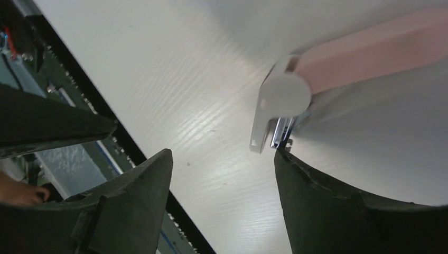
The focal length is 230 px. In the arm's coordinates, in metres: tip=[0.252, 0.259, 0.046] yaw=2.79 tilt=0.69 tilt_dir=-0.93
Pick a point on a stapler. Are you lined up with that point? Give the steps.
Stapler: pixel (399, 46)
Spot straight below the gripper: (250, 129)
Error right in the picture ≈ 0.073 m
Error up in the picture ≈ 0.071 m
Picture right, in the arm's axes = (cos(yaw), sin(yaw)) = (cos(2.79), sin(2.79)) = (-0.939, 0.344)
Picture up, in the arm's axes = (-sin(yaw), cos(yaw)) = (-0.344, -0.939)
Move = error right × picture right + error up × picture up = 0.073 × (-0.939, 0.344) + 0.071 × (-0.344, -0.939) = (-0.093, -0.042) m
Target = tip + move = (0.252, 0.259) + (-0.093, -0.042) = (0.159, 0.217) m
Distance to move = √((-0.093)² + (-0.042)²) = 0.102 m
Lined up (within 0.02 m)? 0.102 ≥ 0.02, so no
